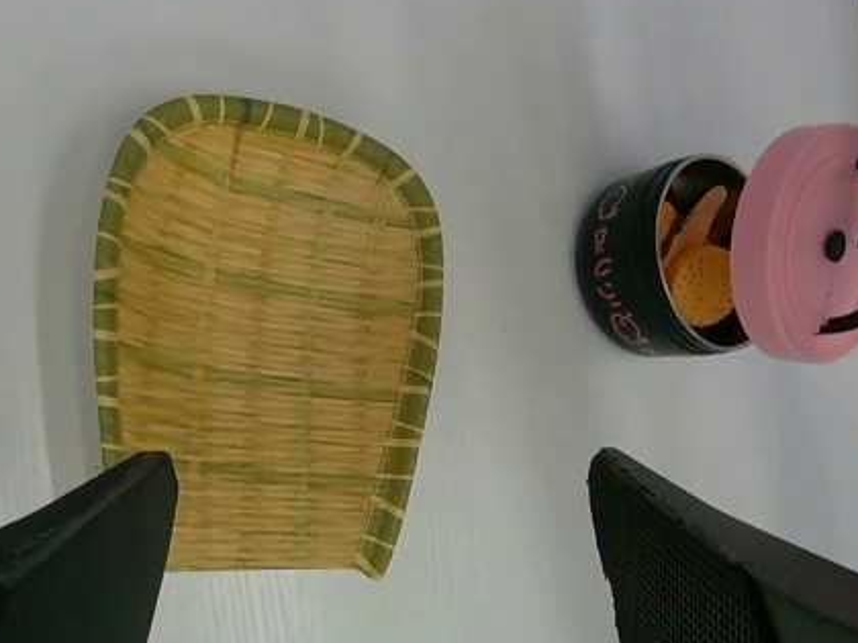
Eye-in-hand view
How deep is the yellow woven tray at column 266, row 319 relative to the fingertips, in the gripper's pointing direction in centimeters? 17.9 cm
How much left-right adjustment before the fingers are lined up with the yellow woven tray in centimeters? 5.2 cm to the left
